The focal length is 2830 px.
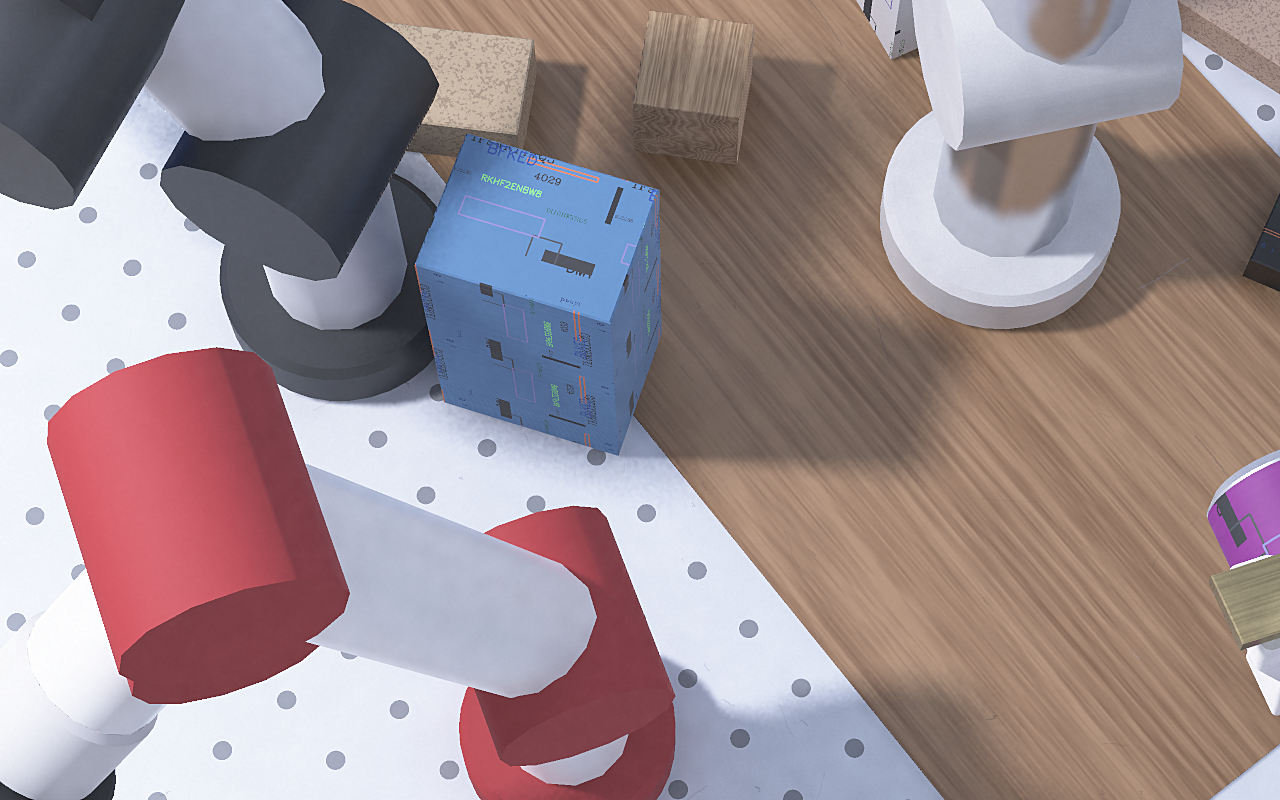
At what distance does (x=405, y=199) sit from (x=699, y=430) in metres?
0.178

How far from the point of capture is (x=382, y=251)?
4.178 ft

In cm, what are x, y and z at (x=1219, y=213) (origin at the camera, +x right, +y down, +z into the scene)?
(28.1, -9.0, 137.2)

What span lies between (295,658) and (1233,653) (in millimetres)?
474

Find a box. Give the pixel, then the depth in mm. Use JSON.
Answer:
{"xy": [543, 292], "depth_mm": 1185}

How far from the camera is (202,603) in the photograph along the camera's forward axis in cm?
82.6

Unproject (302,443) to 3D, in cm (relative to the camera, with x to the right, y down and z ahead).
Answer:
(-16.0, 2.1, 133.7)

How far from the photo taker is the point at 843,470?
1.327 meters

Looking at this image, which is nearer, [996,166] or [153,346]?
[996,166]

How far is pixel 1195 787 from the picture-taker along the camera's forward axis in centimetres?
127.0

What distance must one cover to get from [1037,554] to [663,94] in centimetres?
27.9

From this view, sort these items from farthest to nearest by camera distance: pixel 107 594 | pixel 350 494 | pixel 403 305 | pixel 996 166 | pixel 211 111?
pixel 403 305
pixel 996 166
pixel 211 111
pixel 350 494
pixel 107 594

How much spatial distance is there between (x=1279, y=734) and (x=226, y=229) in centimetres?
52.2

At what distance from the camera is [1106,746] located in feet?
4.192

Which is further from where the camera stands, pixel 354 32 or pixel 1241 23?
pixel 1241 23

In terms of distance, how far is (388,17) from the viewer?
1417mm

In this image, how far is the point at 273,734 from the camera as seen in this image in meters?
1.286

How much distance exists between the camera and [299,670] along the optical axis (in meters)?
1.297
